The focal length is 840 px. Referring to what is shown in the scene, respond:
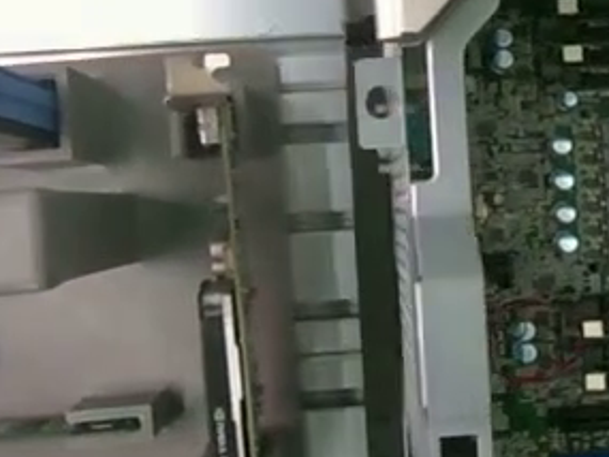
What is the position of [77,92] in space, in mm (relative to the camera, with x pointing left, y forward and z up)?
(91, 350, 56)

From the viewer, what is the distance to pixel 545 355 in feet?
1.167

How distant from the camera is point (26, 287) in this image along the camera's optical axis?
0.798ft

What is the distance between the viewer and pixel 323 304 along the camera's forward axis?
38.3cm

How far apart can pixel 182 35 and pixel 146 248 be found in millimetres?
97

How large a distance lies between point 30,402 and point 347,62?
202 mm

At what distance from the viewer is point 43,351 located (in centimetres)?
38.2

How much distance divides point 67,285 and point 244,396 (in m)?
0.117

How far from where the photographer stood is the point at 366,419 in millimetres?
372

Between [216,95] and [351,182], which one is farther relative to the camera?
[351,182]

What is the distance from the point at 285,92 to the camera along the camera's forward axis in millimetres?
380

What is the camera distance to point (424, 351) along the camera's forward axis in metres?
0.211

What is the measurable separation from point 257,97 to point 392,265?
0.317 ft

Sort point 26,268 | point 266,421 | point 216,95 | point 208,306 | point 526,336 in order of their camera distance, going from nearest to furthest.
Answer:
point 26,268 < point 216,95 < point 208,306 < point 526,336 < point 266,421

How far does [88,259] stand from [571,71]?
20.5cm

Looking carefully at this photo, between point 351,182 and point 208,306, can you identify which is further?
point 351,182

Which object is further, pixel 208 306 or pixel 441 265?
pixel 208 306

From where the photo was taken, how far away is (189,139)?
0.340 m

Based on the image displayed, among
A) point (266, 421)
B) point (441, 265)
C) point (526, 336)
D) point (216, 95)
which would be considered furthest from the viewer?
point (266, 421)

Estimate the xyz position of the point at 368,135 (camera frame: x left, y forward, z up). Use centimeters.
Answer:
(-1.7, 22.5, 2.5)

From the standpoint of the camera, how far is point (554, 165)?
1.156ft

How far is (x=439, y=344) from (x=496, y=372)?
159mm

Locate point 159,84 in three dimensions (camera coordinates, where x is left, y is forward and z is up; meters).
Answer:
(0.064, 0.378, 0.064)
